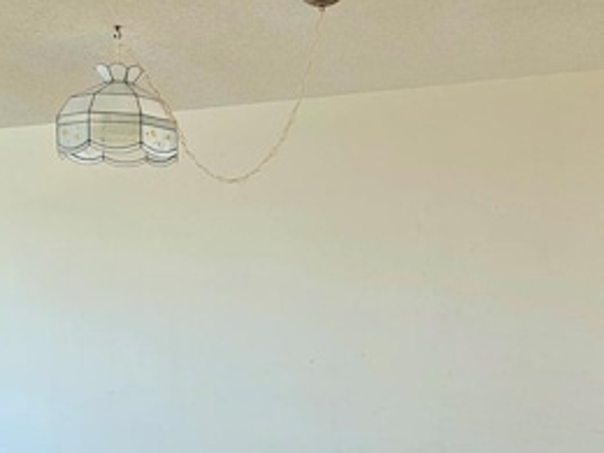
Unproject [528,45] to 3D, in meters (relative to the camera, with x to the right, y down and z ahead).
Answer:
(0.92, -0.72, 2.46)

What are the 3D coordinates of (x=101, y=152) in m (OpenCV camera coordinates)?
(-0.76, -0.27, 2.27)

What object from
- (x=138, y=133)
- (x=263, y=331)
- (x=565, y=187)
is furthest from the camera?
(x=263, y=331)

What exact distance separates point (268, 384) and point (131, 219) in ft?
4.38

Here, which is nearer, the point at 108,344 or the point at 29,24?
the point at 29,24

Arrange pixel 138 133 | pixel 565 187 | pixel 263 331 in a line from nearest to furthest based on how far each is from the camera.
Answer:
pixel 138 133 → pixel 565 187 → pixel 263 331

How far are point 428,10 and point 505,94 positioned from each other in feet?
3.29

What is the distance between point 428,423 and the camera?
2.99m

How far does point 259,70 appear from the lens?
2805mm

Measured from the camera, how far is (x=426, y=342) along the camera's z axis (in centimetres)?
303

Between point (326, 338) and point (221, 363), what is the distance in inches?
26.6

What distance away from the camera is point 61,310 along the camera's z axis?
3.83 meters

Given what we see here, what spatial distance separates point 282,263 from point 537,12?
180 cm

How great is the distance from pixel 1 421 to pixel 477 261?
3343 millimetres

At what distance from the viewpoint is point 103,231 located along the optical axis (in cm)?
375

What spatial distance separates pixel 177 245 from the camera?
3.57m

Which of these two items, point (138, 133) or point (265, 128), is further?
point (265, 128)

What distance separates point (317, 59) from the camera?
8.66 ft

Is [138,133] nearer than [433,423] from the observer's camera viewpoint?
Yes

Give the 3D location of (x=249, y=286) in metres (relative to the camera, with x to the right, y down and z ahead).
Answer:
(-0.30, 0.37, 3.39)

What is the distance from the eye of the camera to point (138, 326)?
3.63m

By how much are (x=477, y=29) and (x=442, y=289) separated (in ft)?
4.26

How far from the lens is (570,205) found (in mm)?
2821
